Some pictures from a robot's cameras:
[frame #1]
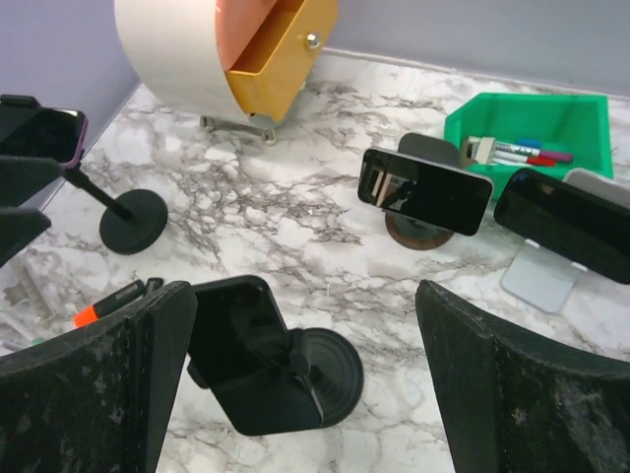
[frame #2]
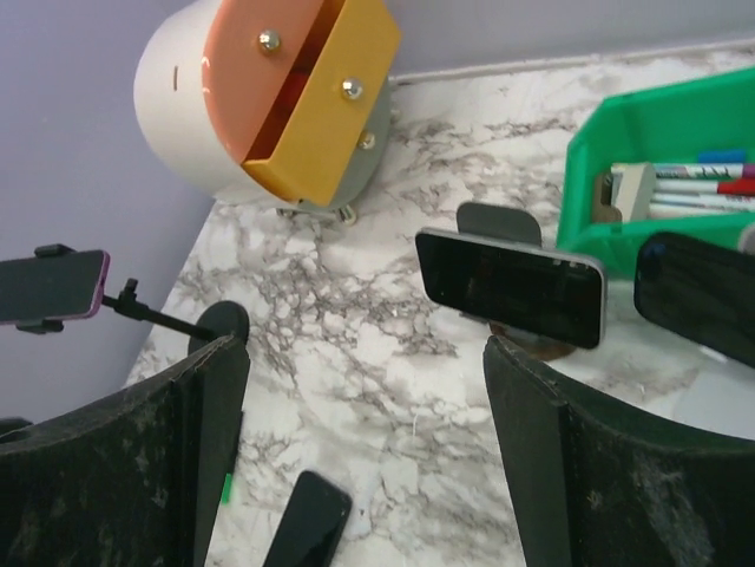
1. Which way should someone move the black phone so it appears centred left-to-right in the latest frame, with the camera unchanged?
left
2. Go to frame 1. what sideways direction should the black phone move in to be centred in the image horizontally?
left
